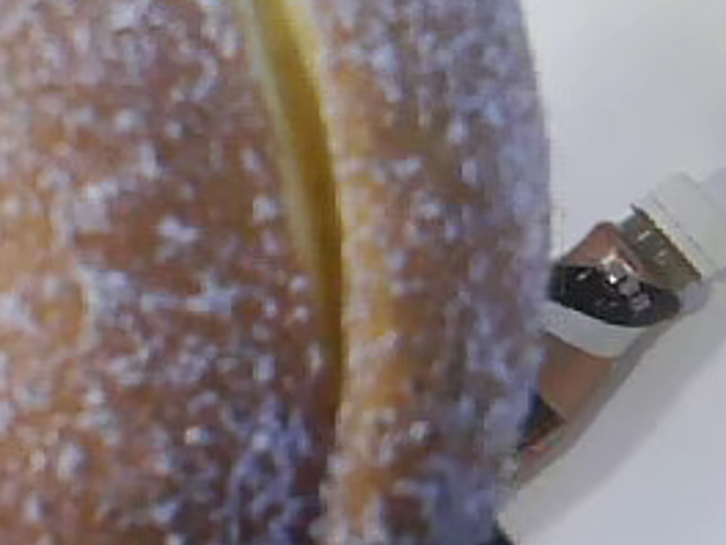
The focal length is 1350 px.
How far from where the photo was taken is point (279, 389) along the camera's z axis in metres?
0.082

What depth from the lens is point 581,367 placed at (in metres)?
0.440

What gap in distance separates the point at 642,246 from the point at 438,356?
36.4 cm

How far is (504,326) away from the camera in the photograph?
8.7 centimetres

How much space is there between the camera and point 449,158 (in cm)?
8.4

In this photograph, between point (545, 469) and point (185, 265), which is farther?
point (545, 469)

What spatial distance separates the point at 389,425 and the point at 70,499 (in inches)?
0.79

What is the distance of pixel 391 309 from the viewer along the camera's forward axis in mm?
83

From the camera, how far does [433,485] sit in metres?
0.085

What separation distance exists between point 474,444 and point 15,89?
0.036m

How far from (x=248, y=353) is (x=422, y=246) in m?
0.012

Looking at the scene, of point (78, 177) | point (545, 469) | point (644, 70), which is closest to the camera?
point (78, 177)

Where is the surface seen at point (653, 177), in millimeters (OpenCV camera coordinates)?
(103, -34, 497)

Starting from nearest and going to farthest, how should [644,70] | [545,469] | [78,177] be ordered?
[78,177] → [545,469] → [644,70]

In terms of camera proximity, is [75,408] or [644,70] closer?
[75,408]

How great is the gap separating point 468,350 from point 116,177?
2.4 cm

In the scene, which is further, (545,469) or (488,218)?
(545,469)

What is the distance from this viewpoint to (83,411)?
81mm

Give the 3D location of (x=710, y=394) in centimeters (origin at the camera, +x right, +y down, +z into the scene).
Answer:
(10.9, 3.8, 44.6)

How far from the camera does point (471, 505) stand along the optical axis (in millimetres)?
89

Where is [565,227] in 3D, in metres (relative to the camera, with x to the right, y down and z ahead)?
(0.074, -0.017, 0.509)

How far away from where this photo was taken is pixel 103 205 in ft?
0.262
